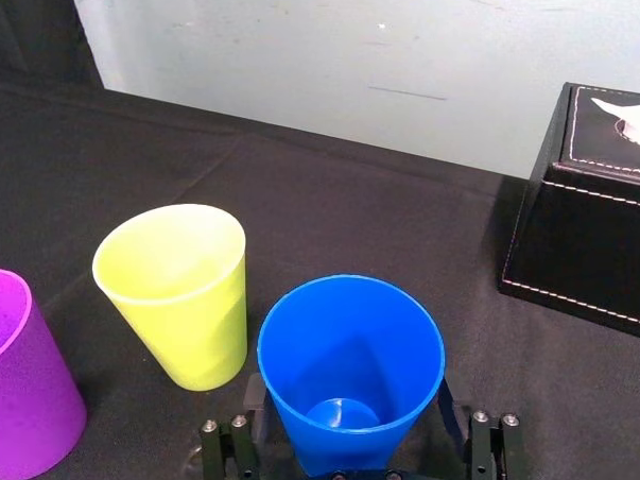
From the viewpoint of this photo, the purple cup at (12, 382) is 5.9 inches away.
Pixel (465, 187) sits 14.1 inches from the camera.
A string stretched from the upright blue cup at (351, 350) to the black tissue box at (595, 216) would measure 5.7 inches.
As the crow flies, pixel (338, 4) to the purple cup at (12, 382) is 24.2 inches.
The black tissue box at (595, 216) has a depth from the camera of 8.2 inches.
